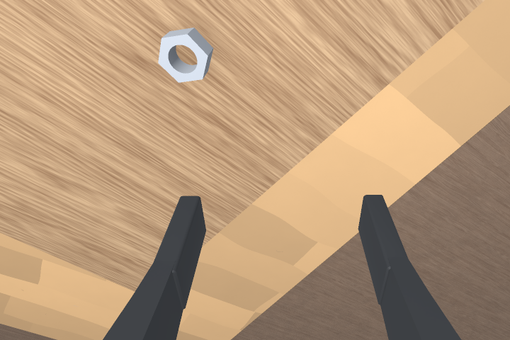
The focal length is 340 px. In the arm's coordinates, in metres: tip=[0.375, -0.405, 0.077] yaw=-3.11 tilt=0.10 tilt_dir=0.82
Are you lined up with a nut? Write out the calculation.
Nut: at (175, 61)
Going straight down, the gripper lands at: (293, 100)
Offset right in the image ≈ -0.069 m
Offset up in the image ≈ 0.025 m
Image right, in the arm's axes = (cos(yaw), sin(yaw)) = (cos(-3.11), sin(-3.11)) = (-1.000, -0.032)
Image up, in the arm's axes = (-sin(yaw), cos(yaw)) = (0.032, -1.000)
Move = offset right * image right + offset up * image up = -0.069 * (-1.000, -0.032) + 0.025 * (0.032, -1.000) = (0.070, -0.023) m
Target = tip + move = (0.375, -0.405) + (0.070, -0.023) = (0.445, -0.428) m
Distance to move = sqrt(0.070^2 + (-0.023)^2) = 0.074 m
Lined up (within 0.02 m)? 0.074 >= 0.02, so no
